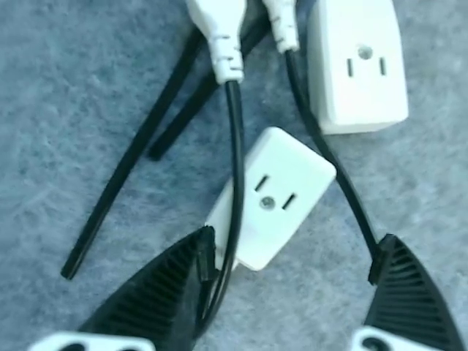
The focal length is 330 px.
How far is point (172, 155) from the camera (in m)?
0.151
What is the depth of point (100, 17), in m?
0.145
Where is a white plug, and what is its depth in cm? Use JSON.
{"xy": [356, 67], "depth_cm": 13.6}
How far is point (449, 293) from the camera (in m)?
0.168
